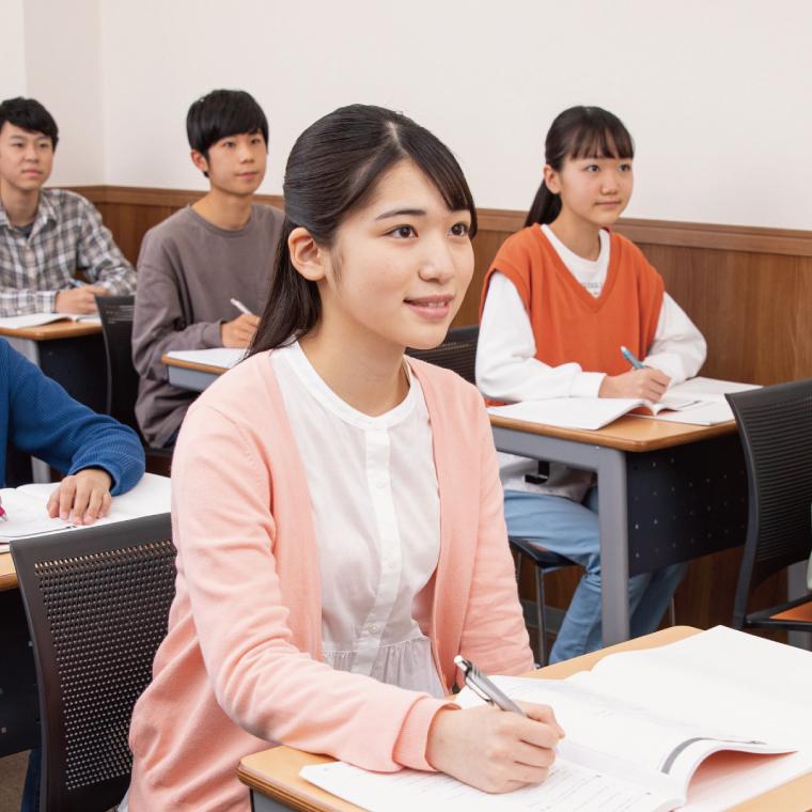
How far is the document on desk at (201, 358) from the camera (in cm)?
336.3
